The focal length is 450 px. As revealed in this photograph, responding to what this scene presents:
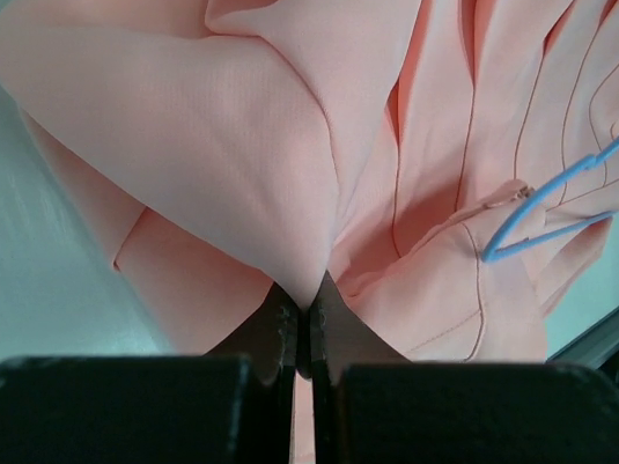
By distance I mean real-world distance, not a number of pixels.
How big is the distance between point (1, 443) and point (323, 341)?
61 millimetres

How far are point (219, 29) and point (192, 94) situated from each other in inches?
1.27

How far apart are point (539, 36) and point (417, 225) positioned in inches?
4.62

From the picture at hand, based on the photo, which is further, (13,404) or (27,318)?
(27,318)

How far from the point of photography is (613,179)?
313mm

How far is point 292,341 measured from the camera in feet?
0.296

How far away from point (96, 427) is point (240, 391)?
0.010 m

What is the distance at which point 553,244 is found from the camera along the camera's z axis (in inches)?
11.92

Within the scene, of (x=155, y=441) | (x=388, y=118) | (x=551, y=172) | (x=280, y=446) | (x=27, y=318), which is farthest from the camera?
(x=551, y=172)

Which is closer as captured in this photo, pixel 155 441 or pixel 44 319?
pixel 155 441

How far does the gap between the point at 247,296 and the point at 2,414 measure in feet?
0.391

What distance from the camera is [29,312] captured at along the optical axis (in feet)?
0.472

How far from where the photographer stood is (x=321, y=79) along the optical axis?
12.7cm

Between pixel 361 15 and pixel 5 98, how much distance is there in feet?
0.358

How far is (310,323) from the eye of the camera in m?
0.101

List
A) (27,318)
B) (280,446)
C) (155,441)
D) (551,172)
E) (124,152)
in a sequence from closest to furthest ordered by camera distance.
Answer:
(155,441)
(280,446)
(124,152)
(27,318)
(551,172)

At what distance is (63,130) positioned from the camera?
113 millimetres

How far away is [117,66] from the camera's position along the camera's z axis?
4.39 inches

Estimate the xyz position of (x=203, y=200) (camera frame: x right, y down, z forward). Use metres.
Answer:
(-0.027, -0.008, 0.117)

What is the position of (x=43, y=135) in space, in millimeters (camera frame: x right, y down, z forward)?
(-79, -28, 133)

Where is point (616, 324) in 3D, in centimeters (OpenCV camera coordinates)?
(27.3, 8.2, 40.1)

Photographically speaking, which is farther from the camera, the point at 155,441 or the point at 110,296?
the point at 110,296

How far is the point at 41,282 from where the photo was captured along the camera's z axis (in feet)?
0.473
